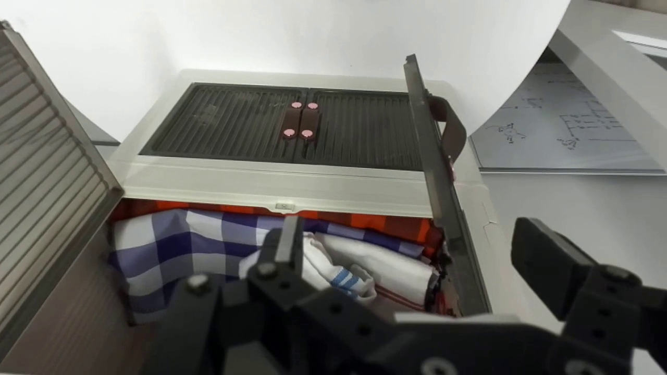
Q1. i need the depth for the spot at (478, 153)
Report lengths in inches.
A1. Close to 36.5 in.

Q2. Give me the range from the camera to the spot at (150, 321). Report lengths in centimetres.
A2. Looks like 52.6 cm.

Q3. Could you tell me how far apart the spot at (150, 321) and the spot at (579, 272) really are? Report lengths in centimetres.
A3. roughly 54.3 cm

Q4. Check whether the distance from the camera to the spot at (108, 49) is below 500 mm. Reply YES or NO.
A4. NO

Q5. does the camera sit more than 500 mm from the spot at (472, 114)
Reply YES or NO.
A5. YES

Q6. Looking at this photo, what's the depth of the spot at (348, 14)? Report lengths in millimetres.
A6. The depth is 581 mm.

